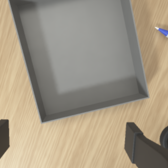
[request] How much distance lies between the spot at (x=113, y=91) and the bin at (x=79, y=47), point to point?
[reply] Approx. 15.0cm.
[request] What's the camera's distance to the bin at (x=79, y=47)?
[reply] Approx. 43.1cm.
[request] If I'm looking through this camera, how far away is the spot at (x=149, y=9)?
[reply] Approx. 43.3cm.
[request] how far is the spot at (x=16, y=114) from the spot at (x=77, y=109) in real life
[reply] Approx. 17.1cm.
